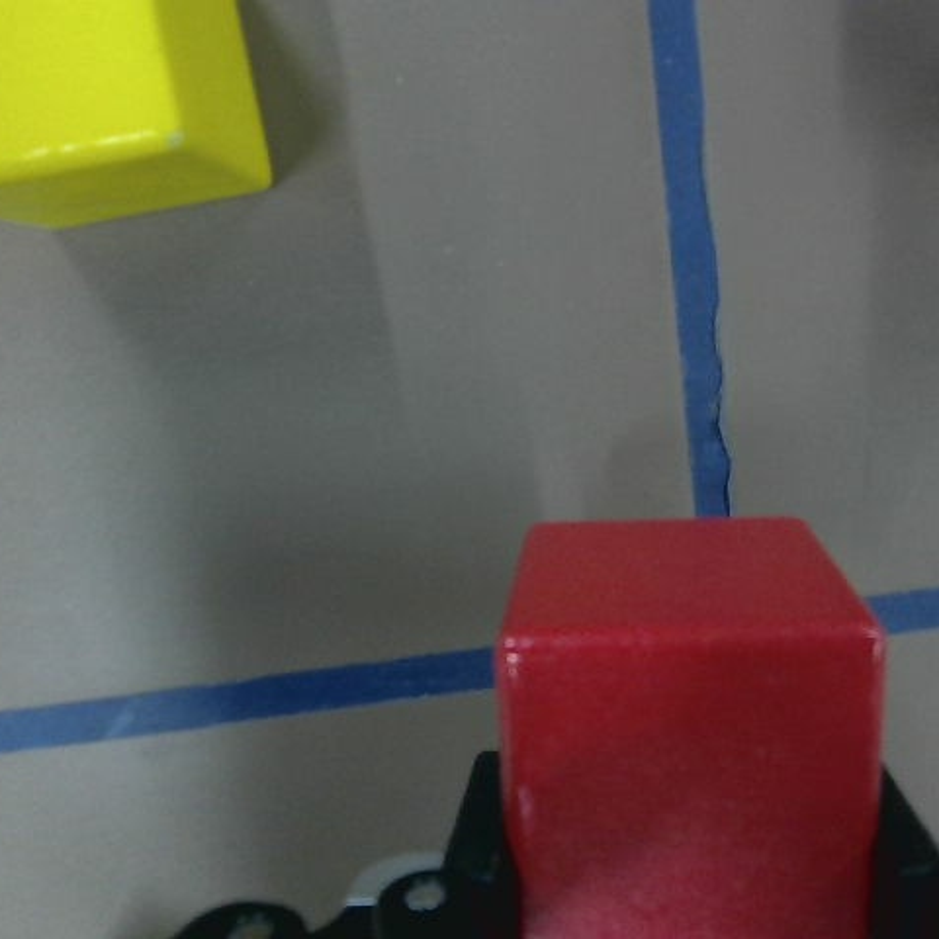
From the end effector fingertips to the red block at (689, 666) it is 0.053m.
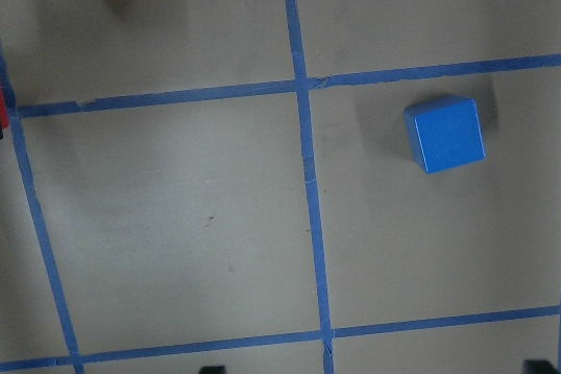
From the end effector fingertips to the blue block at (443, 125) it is 0.255m.
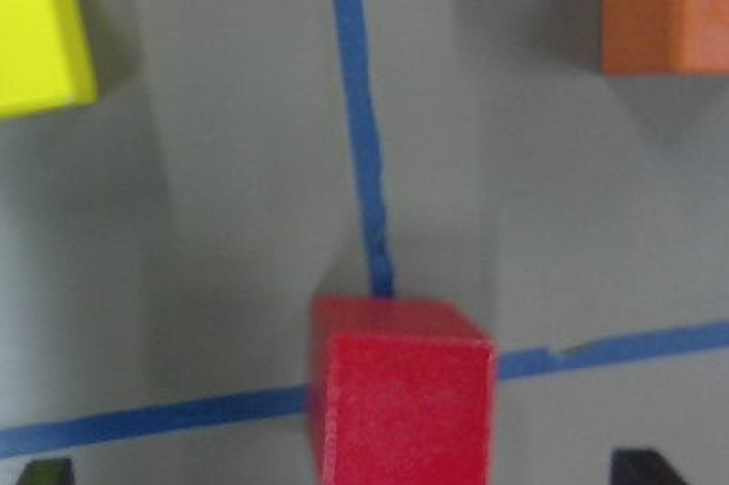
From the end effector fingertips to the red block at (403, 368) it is 0.096m.
